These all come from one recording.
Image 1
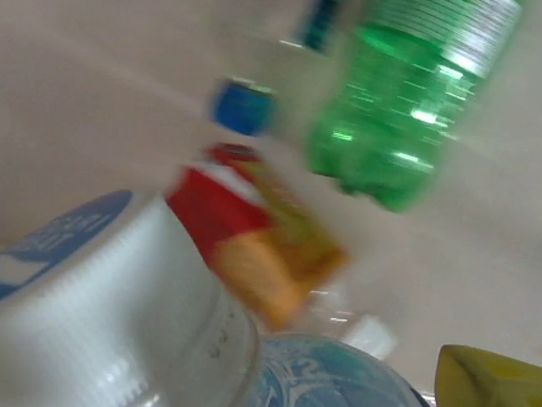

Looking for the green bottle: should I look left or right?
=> right
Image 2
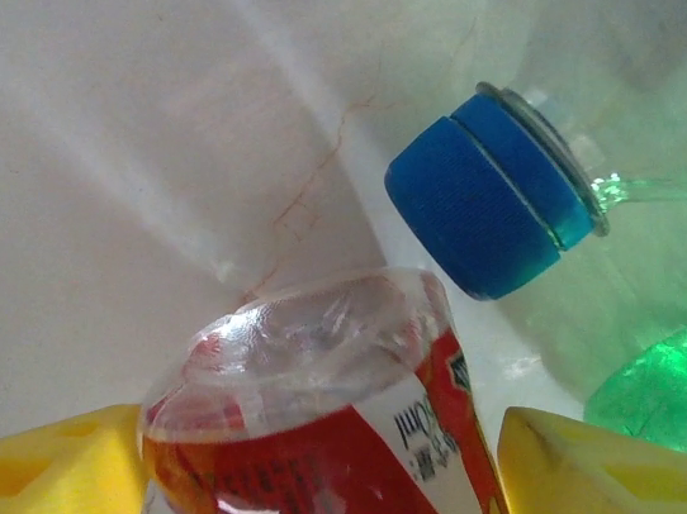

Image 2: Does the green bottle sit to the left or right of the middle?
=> right
